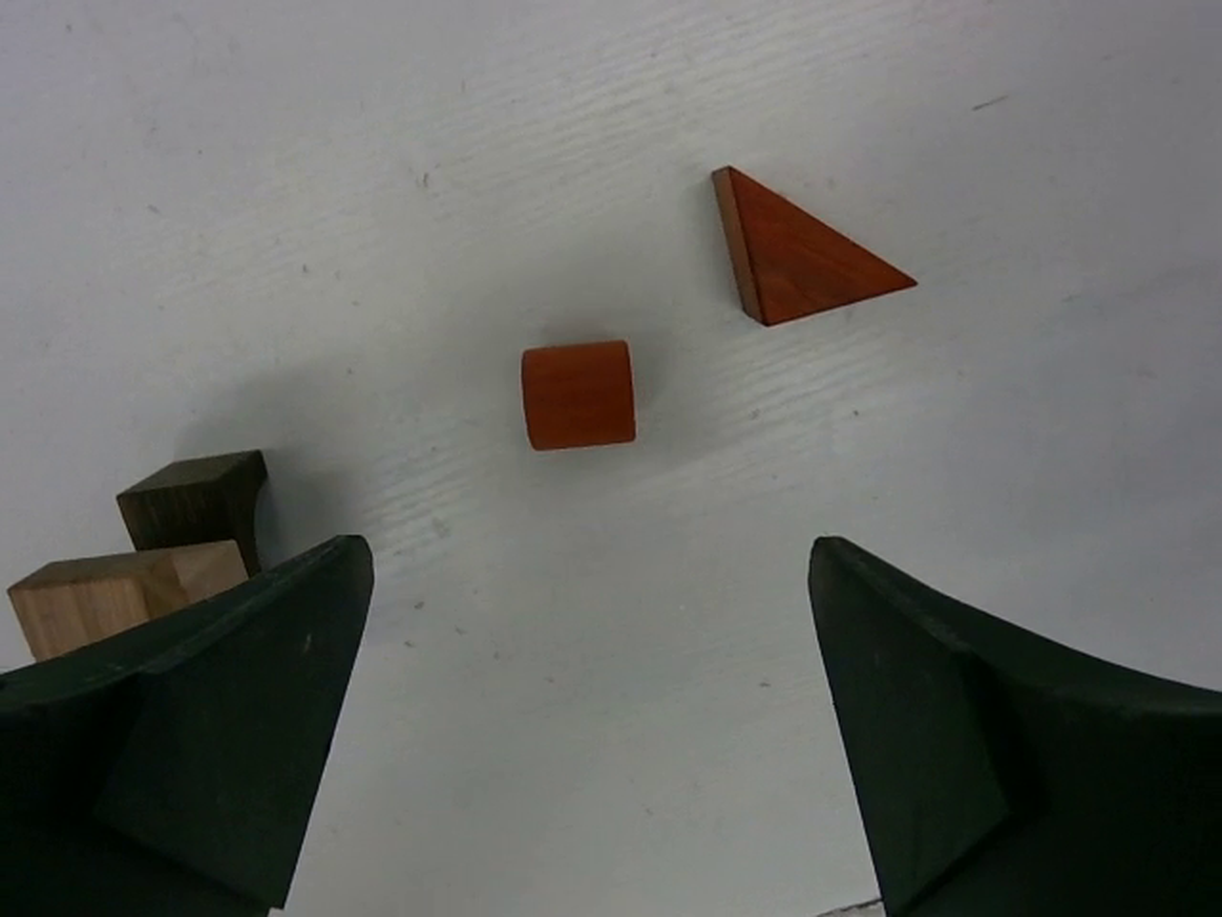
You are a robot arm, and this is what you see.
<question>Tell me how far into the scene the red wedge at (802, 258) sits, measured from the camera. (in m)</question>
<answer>The camera is 0.191 m from the red wedge at (802, 258).</answer>
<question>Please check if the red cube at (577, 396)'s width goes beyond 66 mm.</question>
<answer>no</answer>
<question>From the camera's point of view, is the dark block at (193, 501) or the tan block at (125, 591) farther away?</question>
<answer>Farther: the dark block</answer>
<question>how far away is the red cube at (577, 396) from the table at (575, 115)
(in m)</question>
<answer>Roughly 0.082 m.</answer>
